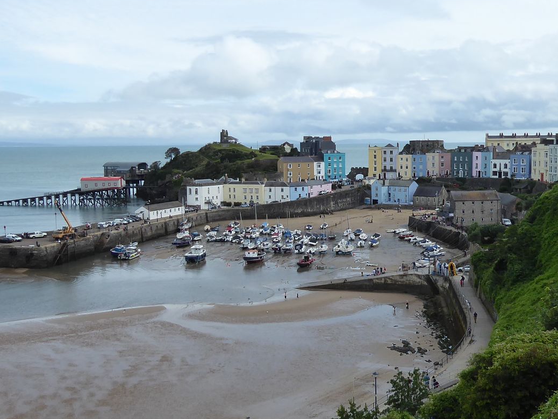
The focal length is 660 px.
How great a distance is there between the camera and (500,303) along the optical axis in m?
31.6

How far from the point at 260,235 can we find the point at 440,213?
876 inches

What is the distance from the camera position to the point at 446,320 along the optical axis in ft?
122

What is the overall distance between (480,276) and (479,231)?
59.8 feet

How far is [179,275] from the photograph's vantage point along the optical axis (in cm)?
5301

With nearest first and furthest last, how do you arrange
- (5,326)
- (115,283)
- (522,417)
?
(522,417) < (5,326) < (115,283)

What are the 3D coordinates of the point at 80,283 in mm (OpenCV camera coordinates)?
(-14547, 5582, 50242)

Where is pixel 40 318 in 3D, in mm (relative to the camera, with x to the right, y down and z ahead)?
(-13605, 6346, 39119)

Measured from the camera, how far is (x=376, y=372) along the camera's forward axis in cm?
2786

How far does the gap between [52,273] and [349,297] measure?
25.8 metres

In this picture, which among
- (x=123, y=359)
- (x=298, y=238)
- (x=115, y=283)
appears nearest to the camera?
(x=123, y=359)

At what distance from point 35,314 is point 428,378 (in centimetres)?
2550

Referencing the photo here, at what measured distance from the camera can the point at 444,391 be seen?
16149 millimetres

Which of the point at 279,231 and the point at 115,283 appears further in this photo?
the point at 279,231

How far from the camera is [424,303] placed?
4165cm

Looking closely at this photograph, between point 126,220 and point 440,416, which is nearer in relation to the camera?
point 440,416

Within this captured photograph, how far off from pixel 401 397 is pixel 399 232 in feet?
177

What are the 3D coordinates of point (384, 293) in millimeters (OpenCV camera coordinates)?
(7303, 5833, 44912)

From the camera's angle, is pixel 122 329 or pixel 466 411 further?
pixel 122 329

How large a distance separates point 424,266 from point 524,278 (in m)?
19.0

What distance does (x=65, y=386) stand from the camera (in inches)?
1062

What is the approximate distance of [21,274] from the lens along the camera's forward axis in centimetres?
5415

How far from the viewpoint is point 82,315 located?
129 feet
